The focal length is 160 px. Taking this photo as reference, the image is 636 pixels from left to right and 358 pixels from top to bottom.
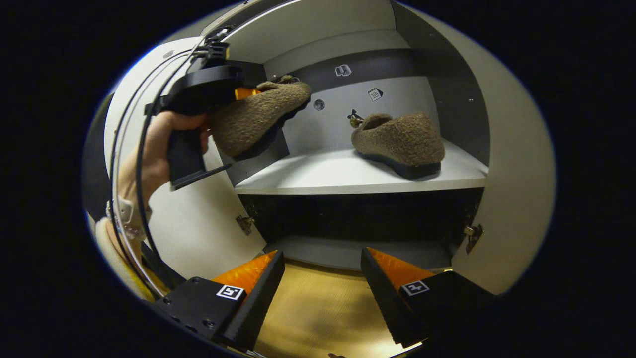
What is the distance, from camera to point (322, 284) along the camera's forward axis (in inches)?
13.83

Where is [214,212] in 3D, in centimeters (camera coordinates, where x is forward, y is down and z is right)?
(27.8, 7.0, -22.0)

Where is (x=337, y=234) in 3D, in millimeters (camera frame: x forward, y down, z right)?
(380, 146, 46)

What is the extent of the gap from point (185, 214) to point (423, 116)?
16.20 inches

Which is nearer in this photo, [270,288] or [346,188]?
[270,288]

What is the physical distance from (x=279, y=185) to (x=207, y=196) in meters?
0.162

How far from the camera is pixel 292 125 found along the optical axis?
501 millimetres

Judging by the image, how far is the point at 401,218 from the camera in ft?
1.202

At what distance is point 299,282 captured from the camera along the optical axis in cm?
37.1

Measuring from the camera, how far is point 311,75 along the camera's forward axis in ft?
1.258

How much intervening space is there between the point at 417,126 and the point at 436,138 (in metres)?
0.028

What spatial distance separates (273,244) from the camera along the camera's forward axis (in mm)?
393

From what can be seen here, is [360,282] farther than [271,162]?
No

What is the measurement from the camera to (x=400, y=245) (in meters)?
0.282

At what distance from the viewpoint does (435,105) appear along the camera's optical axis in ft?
0.916

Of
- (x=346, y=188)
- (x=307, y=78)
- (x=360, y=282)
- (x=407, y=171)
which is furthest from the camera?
(x=307, y=78)

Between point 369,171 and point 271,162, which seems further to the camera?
point 271,162

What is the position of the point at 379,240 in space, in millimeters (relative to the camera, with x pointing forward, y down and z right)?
(319, 147, 136)

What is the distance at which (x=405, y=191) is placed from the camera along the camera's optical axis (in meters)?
0.172

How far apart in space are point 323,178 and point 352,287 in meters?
0.328

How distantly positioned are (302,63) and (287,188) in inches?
18.02

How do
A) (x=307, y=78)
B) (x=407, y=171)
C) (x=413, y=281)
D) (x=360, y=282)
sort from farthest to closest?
(x=307, y=78) > (x=360, y=282) > (x=407, y=171) > (x=413, y=281)

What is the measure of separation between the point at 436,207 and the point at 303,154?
1.433 ft
